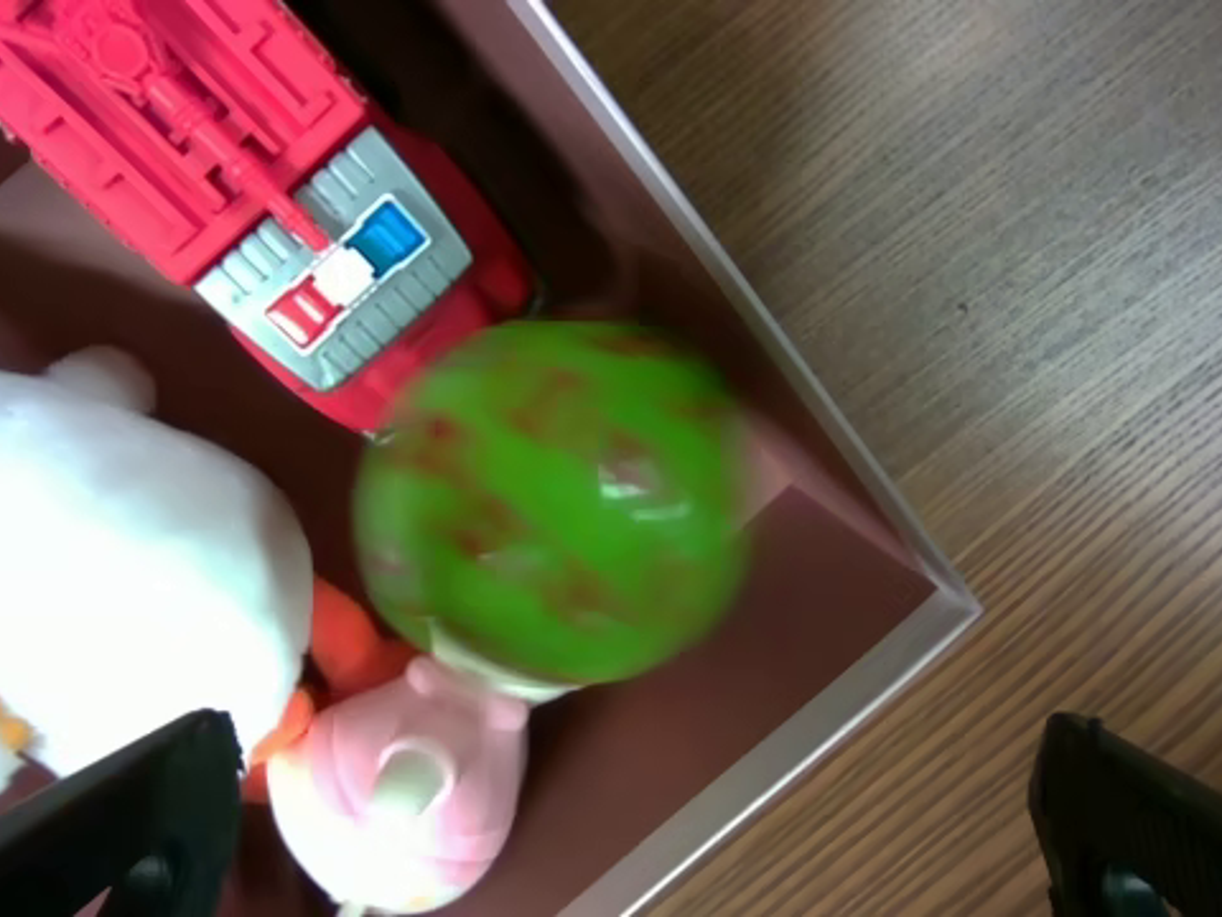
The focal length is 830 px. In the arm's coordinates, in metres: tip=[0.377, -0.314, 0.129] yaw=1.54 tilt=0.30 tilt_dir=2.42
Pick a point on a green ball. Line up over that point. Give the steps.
Green ball: at (551, 475)
Where the gripper would land: (582, 599)
Offset right in the image ≈ -0.005 m
Offset up in the image ≈ 0.022 m
Image right, in the arm's axes = (cos(yaw), sin(yaw)) = (cos(1.54), sin(1.54)) = (0.031, 1.000)
Image up, in the arm's axes = (-sin(yaw), cos(yaw)) = (-1.000, 0.031)
Move = offset right · image right + offset up · image up = -0.005 · (0.031, 1.000) + 0.022 · (-1.000, 0.031) = (-0.022, -0.004) m
New position = tip + move = (0.377, -0.314) + (-0.022, -0.004) = (0.355, -0.318) m
Distance to move = √((-0.022)² + (-0.004)²) = 0.022 m
Already lined up (within 0.02 m)? 0.022 ≥ 0.02, so no
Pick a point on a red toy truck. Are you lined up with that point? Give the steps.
Red toy truck: at (184, 110)
Where the gripper would land: (582, 599)
Offset right in the image ≈ -0.059 m
Offset up in the image ≈ 0.078 m
Image right, in the arm's axes = (cos(yaw), sin(yaw)) = (cos(1.54), sin(1.54)) = (0.031, 1.000)
Image up, in the arm's axes = (-sin(yaw), cos(yaw)) = (-1.000, 0.031)
Move = offset right · image right + offset up · image up = -0.059 · (0.031, 1.000) + 0.078 · (-1.000, 0.031) = (-0.080, -0.057) m
New position = tip + move = (0.377, -0.314) + (-0.080, -0.057) = (0.297, -0.371) m
Distance to move = √((-0.080)² + (-0.057)²) = 0.098 m
Lined up (within 0.02 m)? 0.098 ≥ 0.02, so no
